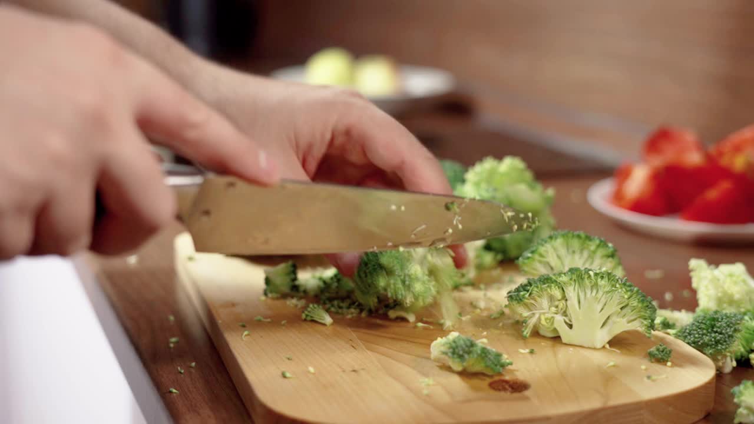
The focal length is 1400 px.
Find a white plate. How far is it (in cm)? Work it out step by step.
Position in the image: (410, 86)
Edges: (270, 75), (454, 89)
Size in the image = √((454 − 270)² + (89 − 75)²) = 185 px
Physical size ≈ 20.3 cm
Distance from the camera = focal length × physical size / size in the image = 1400 × 20.3 / 185 = 153.6 cm
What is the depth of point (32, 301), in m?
0.811
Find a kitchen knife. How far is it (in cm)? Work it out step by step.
Position in the image: (328, 217)
Edges: (181, 211), (531, 225)
Size in the image = √((531 − 181)² + (225 − 211)²) = 350 px
Physical size ≈ 17.1 cm
Distance from the camera = focal length × physical size / size in the image = 1400 × 17.1 / 350 = 68.4 cm
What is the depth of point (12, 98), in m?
0.547
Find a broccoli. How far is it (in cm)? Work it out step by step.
Position in the image: (581, 307)
Edges: (509, 302), (655, 311)
Size in the image = √((655 − 509)² + (311 − 302)²) = 146 px
Physical size ≈ 7.1 cm
Distance from the camera = focal length × physical size / size in the image = 1400 × 7.1 / 146 = 68.1 cm
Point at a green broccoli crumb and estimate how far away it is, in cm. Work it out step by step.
Position in the image: (468, 354)
Edges: (430, 345), (512, 364)
Size in the image = √((512 − 430)² + (364 − 345)²) = 84 px
Physical size ≈ 3.8 cm
Distance from the camera = focal length × physical size / size in the image = 1400 × 3.8 / 84 = 63.3 cm
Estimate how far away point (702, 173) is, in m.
0.924
